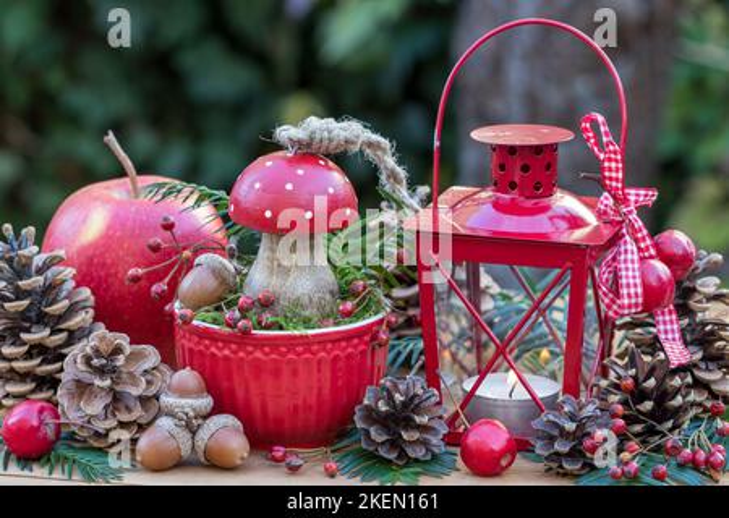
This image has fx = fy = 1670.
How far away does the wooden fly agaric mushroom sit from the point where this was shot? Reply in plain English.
About 654 millimetres.
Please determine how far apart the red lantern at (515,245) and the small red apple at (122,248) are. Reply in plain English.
Roughly 178 millimetres in a straight line.
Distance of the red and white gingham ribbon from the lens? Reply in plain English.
It's about 656 millimetres away.
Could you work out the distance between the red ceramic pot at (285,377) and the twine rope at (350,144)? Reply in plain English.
Approximately 98 millimetres.
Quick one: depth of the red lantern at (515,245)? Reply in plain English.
Roughly 649 millimetres from the viewpoint.
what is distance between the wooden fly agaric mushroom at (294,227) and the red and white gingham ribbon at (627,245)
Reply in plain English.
Around 131 millimetres, point to point.
